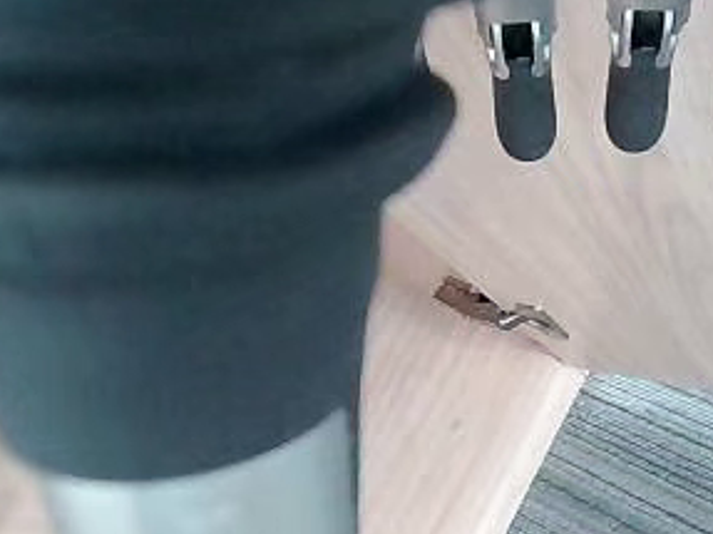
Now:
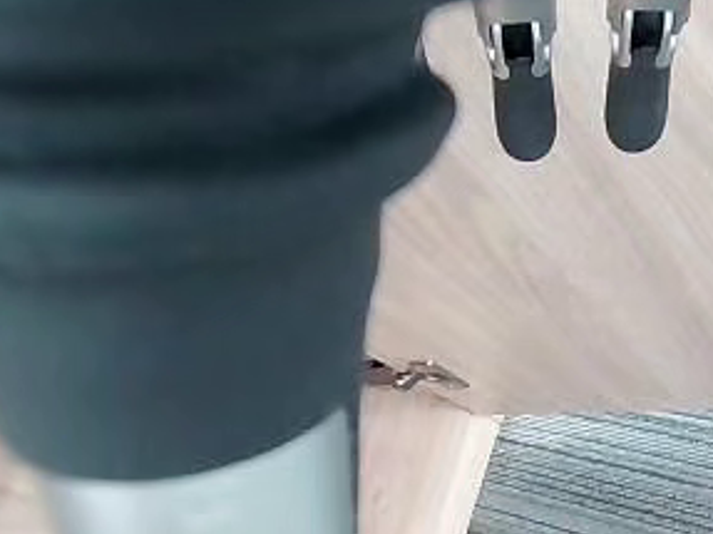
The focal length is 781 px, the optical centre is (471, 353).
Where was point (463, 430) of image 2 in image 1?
[550, 379]
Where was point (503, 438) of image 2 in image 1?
[586, 392]
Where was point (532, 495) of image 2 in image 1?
[607, 454]
